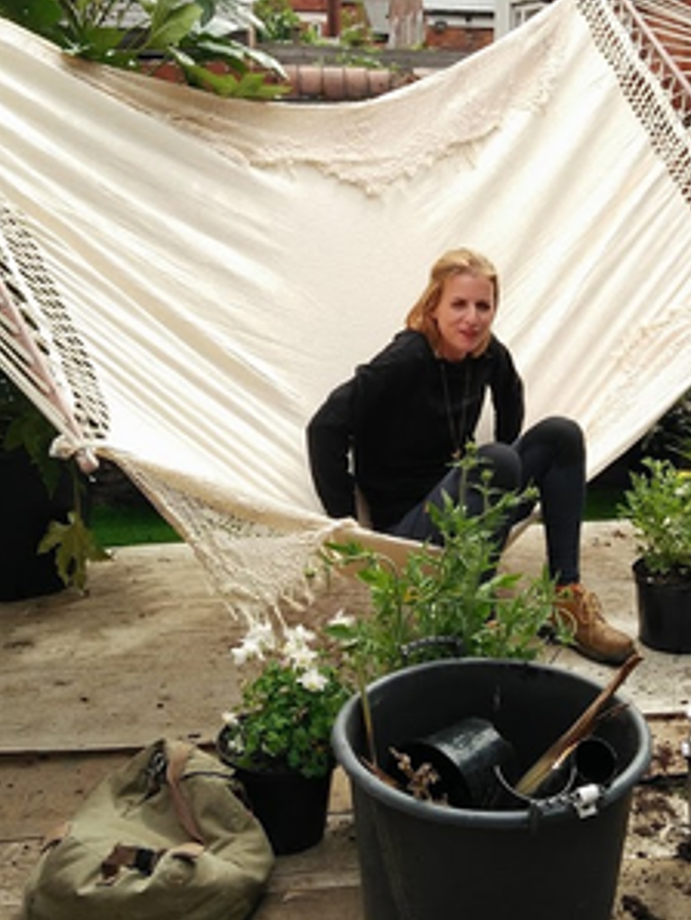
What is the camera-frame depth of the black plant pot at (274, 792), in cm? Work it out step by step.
Opposite edges: (225, 727), (296, 854)
Actual span parallel to the image plane ≈ 20.9 cm
Span in pixels = √((296 − 225)² + (854 − 727)²) = 145 px
Focal length ≈ 1320 px
Distance from the camera = focal length × actual span / span in pixels = 1320 × 20.9 / 145 = 190.3 cm
